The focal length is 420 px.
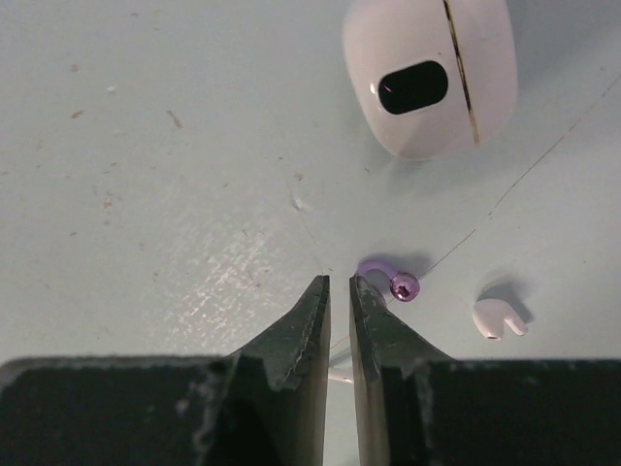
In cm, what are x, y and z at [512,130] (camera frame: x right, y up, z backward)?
(6.9, 3.5, -13.7)

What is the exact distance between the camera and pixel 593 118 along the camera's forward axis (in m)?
0.130

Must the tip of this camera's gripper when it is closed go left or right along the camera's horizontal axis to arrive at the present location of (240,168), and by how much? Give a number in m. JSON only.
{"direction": "left", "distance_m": 0.037}

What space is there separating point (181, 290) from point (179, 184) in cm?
6.3

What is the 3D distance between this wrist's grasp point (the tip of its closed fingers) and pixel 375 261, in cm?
3.7

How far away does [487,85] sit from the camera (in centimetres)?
10.8

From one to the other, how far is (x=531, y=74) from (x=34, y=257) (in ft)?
0.752

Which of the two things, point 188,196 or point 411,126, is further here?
point 188,196

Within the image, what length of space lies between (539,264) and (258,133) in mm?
126

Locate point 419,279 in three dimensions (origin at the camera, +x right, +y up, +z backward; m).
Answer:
(0.049, -0.021, -0.184)

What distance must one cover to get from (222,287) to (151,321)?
54 millimetres

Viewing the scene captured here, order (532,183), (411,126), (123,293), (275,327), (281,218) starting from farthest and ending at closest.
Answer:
(123,293), (281,218), (532,183), (411,126), (275,327)

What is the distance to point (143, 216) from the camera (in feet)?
0.607

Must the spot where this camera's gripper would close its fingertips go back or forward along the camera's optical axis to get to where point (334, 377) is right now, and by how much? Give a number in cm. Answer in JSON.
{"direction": "forward", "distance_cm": 7.2}

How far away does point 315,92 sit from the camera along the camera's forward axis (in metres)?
0.140

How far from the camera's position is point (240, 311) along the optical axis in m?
0.215

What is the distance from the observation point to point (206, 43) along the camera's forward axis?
0.447 feet

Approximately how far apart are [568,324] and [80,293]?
244 millimetres

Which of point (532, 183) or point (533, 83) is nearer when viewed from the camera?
point (533, 83)

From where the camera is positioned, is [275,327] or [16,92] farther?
[16,92]

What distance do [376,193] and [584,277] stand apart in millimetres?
98

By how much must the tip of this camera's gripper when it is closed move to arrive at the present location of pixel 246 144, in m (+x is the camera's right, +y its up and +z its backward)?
(-0.034, 0.051, -0.007)

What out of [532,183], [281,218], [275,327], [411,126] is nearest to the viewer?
[275,327]

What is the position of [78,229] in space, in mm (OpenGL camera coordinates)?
(-105, 2, -196)

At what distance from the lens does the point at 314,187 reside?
163 mm

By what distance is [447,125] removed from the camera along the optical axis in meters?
0.117

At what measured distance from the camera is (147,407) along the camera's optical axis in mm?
33
